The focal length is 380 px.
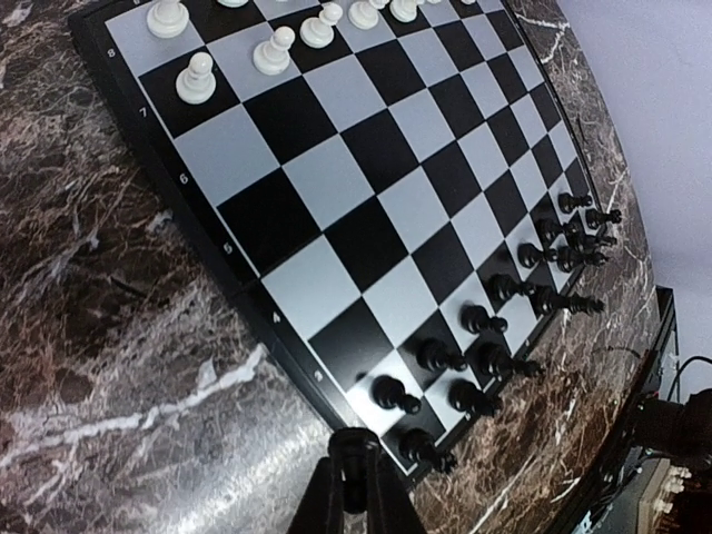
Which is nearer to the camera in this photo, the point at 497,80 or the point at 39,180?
the point at 39,180

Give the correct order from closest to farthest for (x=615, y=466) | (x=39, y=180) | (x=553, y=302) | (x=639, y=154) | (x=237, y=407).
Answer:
(x=39, y=180)
(x=237, y=407)
(x=553, y=302)
(x=615, y=466)
(x=639, y=154)

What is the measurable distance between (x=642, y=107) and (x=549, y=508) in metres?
0.466

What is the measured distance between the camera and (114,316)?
0.134 meters

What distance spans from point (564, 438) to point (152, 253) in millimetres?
348

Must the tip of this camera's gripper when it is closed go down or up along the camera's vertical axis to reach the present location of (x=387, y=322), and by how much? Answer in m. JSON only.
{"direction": "up", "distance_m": 0.029}

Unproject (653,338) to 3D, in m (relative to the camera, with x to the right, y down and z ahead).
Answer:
(0.413, 0.095, 0.393)

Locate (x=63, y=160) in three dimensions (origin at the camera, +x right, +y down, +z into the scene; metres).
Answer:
(-0.116, -0.044, 0.122)

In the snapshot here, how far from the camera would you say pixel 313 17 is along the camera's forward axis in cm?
15.4

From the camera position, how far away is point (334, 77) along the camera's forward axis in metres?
0.160

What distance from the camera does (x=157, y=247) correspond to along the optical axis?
0.467 ft

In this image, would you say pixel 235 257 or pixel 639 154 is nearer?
pixel 235 257

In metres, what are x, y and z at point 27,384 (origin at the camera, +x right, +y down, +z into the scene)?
(-0.132, 0.048, 0.114)

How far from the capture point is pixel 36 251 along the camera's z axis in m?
0.118

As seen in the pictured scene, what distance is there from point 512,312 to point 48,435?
0.820ft

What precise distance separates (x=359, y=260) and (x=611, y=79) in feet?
1.434

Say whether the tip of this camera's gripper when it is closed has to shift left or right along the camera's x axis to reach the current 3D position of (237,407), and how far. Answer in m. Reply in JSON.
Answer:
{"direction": "left", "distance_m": 0.051}

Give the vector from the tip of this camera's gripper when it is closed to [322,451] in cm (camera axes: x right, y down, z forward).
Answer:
(-1.5, 3.7, 8.3)

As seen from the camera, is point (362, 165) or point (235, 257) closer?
point (235, 257)

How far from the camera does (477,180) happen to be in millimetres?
200

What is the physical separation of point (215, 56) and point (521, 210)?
189 millimetres

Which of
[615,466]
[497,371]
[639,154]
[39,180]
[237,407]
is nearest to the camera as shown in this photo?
[39,180]

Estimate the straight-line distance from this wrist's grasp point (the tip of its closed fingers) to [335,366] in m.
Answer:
0.070

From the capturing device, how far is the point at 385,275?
0.564ft

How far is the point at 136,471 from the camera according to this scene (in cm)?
13.5

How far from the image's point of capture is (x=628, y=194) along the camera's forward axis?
1.132 feet

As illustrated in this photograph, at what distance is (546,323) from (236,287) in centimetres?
20.1
